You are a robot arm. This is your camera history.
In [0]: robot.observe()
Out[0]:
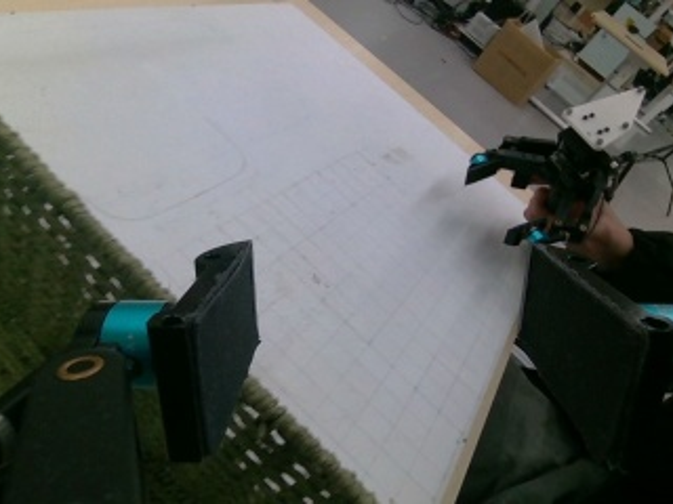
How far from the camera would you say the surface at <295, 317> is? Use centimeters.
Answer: 32.9 cm
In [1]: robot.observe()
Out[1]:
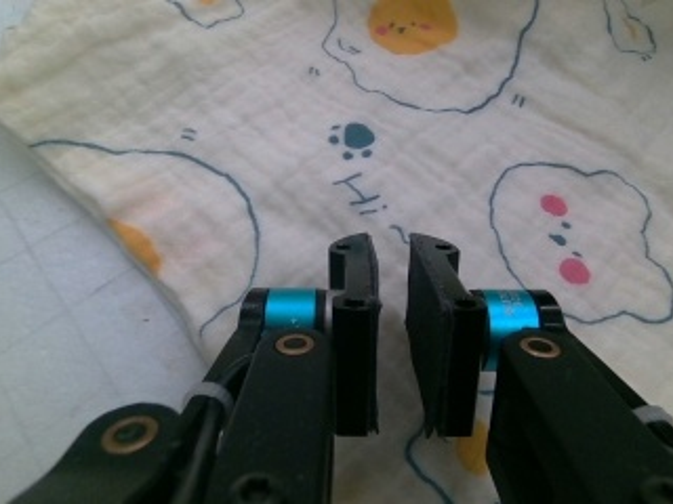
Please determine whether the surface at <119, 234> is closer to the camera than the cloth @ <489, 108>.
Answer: Yes
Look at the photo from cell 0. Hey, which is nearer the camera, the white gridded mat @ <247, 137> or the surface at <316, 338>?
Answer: The surface at <316, 338>
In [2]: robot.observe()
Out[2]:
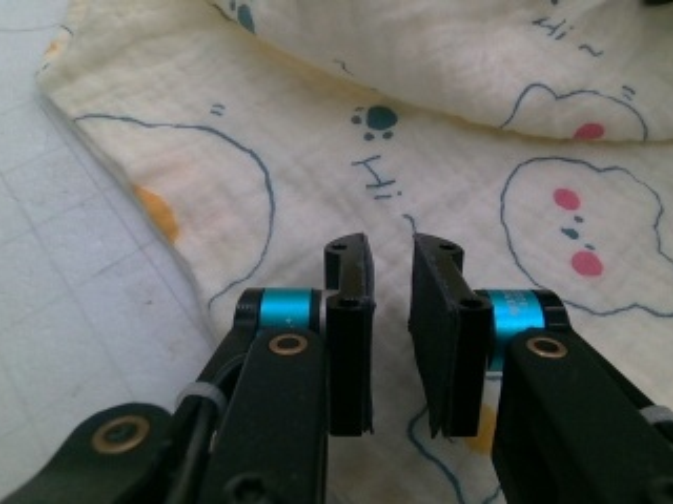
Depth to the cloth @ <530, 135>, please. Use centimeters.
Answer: 14.7 cm
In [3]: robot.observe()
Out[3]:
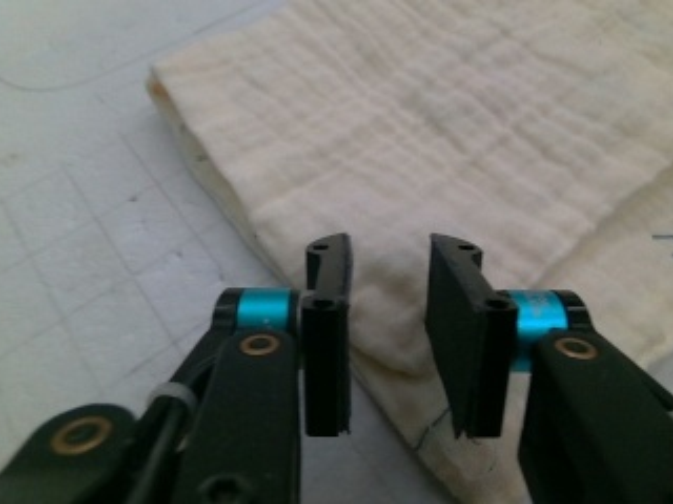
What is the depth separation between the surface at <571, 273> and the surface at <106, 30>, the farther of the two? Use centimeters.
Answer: 5.1 cm
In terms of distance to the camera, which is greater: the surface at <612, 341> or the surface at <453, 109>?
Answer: The surface at <453, 109>
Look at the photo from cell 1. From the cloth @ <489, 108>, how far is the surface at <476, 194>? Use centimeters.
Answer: 3.9 cm
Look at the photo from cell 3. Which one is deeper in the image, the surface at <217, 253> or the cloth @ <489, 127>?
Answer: The cloth @ <489, 127>
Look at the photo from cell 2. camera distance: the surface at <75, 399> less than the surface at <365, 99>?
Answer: Yes
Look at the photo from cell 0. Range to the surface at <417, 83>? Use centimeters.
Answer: 245.0 cm
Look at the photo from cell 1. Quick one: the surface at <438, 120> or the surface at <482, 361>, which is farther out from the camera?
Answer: The surface at <438, 120>
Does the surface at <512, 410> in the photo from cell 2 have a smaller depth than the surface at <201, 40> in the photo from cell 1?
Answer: Yes
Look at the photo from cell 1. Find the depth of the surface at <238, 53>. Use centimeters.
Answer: 16.7 cm
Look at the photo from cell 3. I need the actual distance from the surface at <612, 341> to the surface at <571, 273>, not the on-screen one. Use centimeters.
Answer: 2.0 cm
